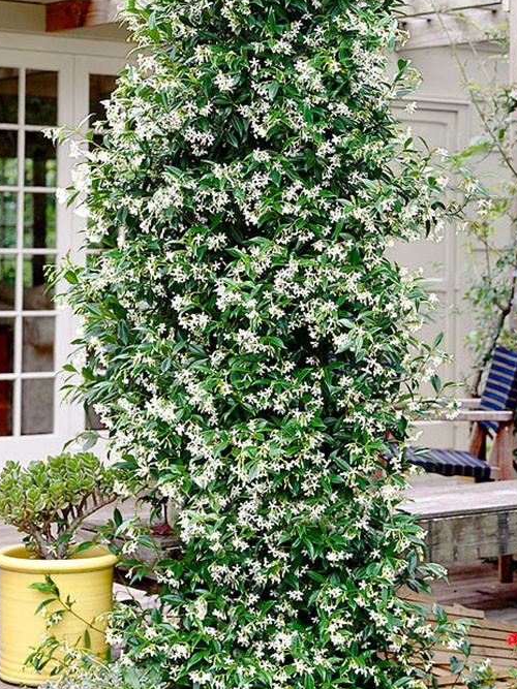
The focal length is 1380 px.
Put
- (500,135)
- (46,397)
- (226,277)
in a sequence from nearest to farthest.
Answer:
(226,277) → (500,135) → (46,397)

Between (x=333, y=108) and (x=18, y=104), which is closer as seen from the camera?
(x=333, y=108)

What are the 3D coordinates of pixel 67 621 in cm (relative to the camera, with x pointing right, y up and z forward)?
(-49, -72, 363)

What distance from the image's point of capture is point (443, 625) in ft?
11.8

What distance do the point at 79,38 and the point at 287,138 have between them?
3.99 m

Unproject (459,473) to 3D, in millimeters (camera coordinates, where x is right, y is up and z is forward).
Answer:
(797, -512, 5472)

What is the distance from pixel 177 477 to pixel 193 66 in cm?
104

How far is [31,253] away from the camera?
7.11m

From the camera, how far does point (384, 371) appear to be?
3.51m

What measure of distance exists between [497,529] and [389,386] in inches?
55.1

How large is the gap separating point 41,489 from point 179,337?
54cm

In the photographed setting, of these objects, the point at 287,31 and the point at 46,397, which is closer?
the point at 287,31

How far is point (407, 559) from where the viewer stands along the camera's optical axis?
11.9 feet

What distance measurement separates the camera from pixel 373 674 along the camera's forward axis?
3.37m

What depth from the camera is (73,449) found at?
7.36 meters

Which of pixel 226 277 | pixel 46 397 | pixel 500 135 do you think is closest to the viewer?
pixel 226 277

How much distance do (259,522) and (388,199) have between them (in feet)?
2.87

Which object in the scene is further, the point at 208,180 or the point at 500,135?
the point at 500,135

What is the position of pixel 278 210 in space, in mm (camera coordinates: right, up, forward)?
(50, 335, 3432)

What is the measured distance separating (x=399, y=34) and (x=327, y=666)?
163cm

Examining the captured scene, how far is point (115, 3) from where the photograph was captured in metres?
6.77

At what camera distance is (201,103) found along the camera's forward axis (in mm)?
3481

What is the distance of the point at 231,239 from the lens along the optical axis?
3552mm
